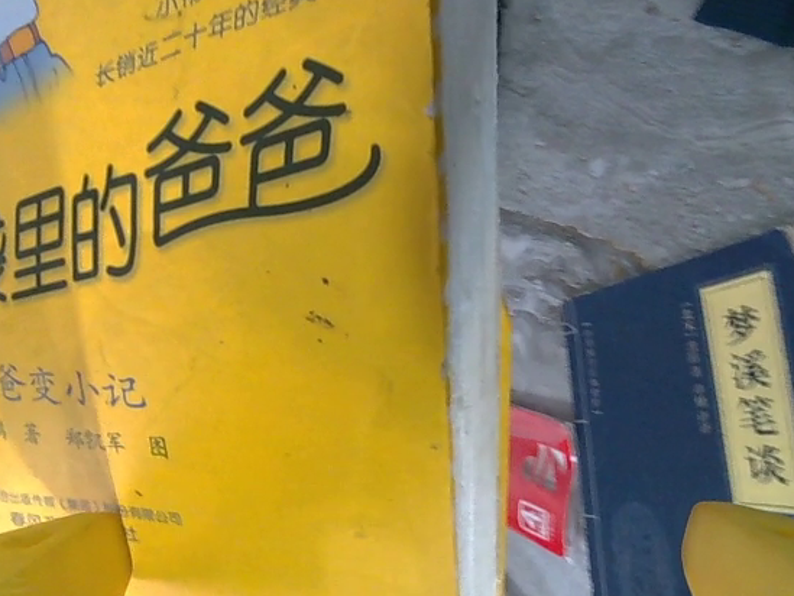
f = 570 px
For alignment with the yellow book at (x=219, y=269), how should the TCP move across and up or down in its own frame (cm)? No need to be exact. Left by 3 cm, then up by 4 cm.
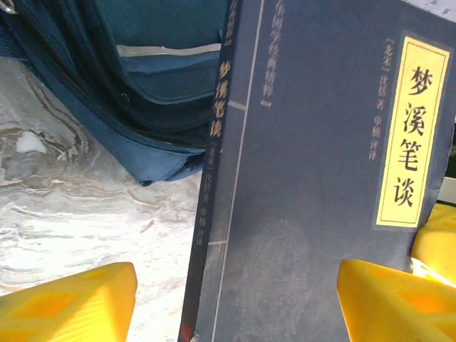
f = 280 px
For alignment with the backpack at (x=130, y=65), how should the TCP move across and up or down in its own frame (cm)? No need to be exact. Left by 9 cm, then up by 5 cm.
